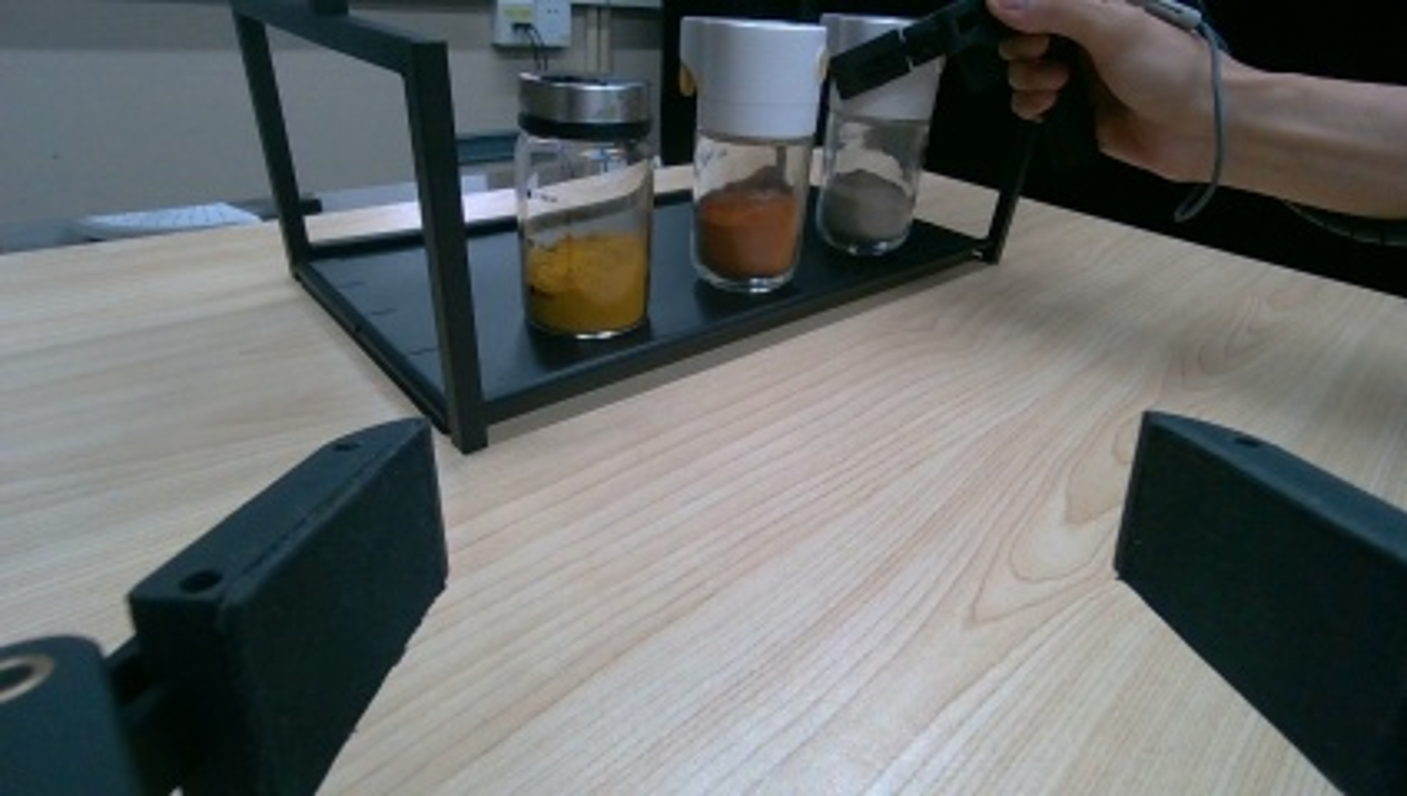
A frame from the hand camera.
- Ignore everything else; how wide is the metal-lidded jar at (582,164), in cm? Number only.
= 6.1
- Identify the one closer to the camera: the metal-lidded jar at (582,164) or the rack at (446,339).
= rack
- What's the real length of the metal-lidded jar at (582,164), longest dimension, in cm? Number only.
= 11.6
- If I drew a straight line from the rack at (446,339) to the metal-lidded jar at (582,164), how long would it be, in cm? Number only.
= 10.6
